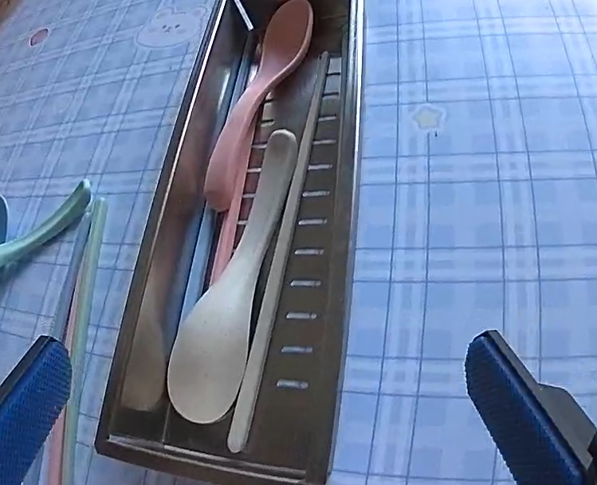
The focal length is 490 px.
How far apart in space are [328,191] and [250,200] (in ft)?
0.14

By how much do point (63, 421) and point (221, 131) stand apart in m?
0.18

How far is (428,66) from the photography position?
0.859 ft

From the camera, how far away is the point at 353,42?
0.760ft

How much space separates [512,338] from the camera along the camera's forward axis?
0.624 feet

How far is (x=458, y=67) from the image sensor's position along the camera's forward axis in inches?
10.06

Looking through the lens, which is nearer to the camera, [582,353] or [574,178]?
[582,353]

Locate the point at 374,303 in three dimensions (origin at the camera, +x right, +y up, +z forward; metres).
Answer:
(0.034, -0.027, 0.216)

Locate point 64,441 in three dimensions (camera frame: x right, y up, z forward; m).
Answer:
(-0.121, -0.109, 0.224)

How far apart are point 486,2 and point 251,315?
23.8 cm

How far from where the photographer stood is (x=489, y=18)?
0.26 meters

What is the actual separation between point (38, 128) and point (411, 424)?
34.8 centimetres

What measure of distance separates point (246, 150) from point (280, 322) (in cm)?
9.5

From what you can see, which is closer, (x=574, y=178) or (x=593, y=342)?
(x=593, y=342)

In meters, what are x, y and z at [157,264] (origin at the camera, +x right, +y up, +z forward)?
(-0.064, -0.010, 0.217)

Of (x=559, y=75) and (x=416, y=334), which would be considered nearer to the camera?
(x=416, y=334)

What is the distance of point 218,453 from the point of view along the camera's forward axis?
20.5 cm

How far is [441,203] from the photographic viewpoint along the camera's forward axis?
0.23m

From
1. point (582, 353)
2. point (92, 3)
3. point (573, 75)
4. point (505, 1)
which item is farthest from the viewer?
point (92, 3)

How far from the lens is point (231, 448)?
199 millimetres

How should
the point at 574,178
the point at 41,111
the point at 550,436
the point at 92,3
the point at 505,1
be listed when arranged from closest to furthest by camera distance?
1. the point at 550,436
2. the point at 574,178
3. the point at 505,1
4. the point at 41,111
5. the point at 92,3

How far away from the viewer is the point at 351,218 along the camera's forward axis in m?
0.19

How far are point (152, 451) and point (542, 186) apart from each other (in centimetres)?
20.6
